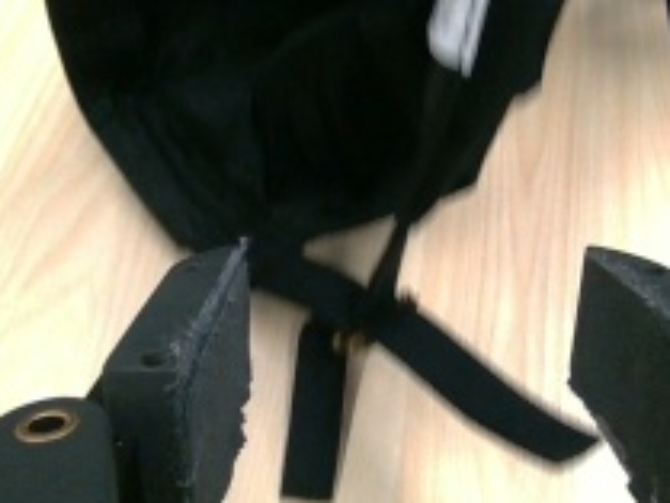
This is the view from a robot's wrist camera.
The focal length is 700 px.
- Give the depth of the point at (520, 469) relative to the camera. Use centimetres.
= 22.2
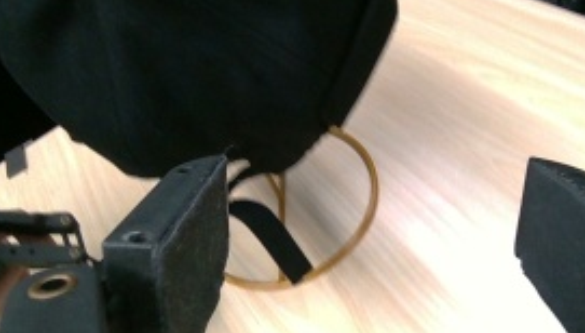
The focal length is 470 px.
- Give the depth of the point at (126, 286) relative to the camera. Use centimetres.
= 6.8
